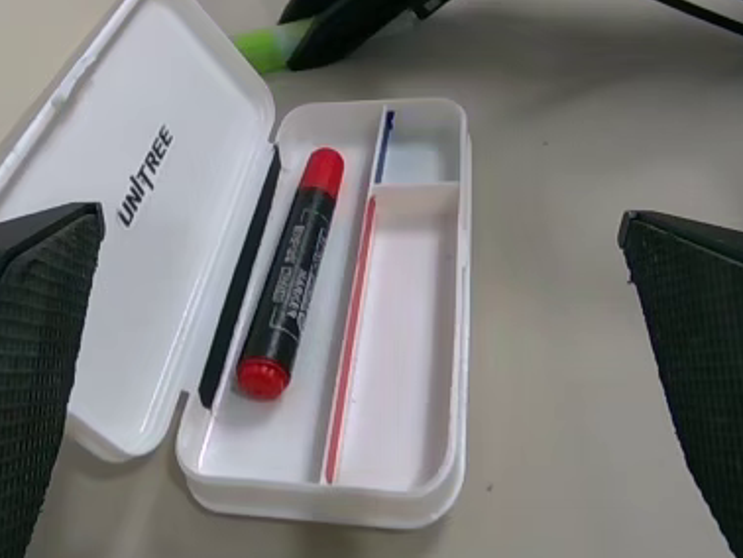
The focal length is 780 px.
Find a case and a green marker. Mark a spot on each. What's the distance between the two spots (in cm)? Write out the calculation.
Case: at (152, 132), depth ≈ 29.2 cm
Green marker: at (266, 50), depth ≈ 43.2 cm
Offset across the image ≈ 6.5 cm
Depth offset = 43.2 - 29.2 = 14.0 cm
Straight-line distance = √(offset across the image² + depth offset²) = √(6.5² + 14.0²) = 15.4 cm
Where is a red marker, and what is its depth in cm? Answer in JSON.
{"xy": [270, 348], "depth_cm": 26.6}
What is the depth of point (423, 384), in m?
0.266
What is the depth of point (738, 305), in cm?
7.7
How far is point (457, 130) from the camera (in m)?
0.363
